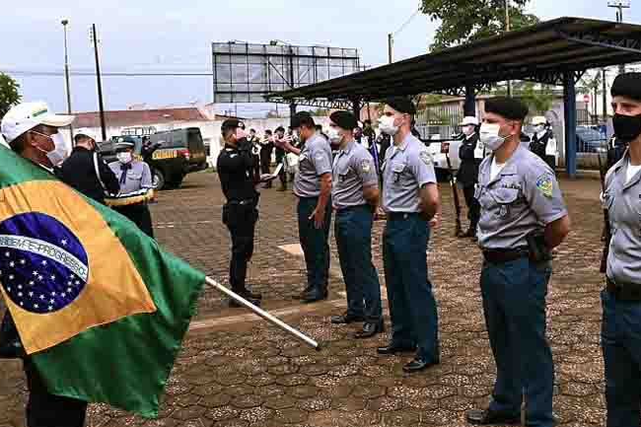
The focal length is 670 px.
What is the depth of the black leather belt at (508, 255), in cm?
344.5
